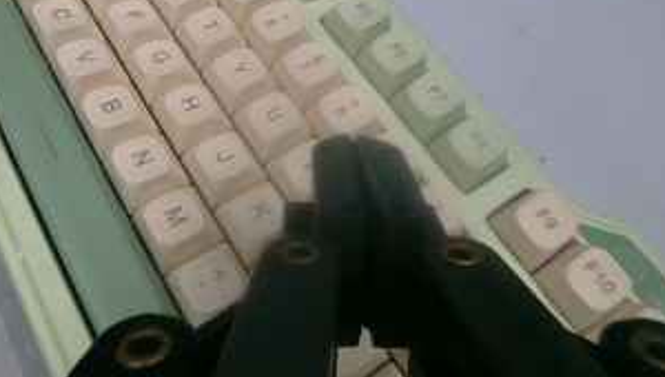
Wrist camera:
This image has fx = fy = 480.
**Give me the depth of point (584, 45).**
Somewhere near 23.6 centimetres.

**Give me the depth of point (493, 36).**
Somewhere near 22.4 centimetres.

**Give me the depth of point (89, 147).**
Somewhere near 12.8 centimetres.

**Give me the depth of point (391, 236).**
Somewhere near 7.8 centimetres.

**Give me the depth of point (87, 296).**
Somewhere near 10.8 centimetres.

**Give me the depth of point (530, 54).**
Somewhere near 22.4 centimetres.

